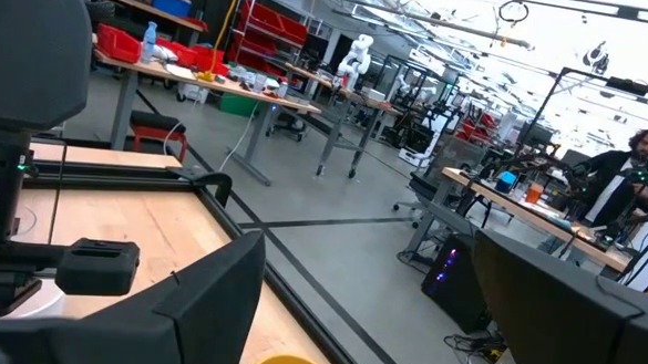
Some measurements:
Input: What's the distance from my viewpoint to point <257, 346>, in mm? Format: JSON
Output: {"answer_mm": 462}
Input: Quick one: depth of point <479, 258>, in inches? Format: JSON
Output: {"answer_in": 4}
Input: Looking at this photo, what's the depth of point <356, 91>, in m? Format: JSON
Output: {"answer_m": 3.92}
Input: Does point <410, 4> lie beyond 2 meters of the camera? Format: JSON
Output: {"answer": true}
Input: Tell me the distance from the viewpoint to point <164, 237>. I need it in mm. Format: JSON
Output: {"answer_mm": 600}
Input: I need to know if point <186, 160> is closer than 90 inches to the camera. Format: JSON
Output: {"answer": false}
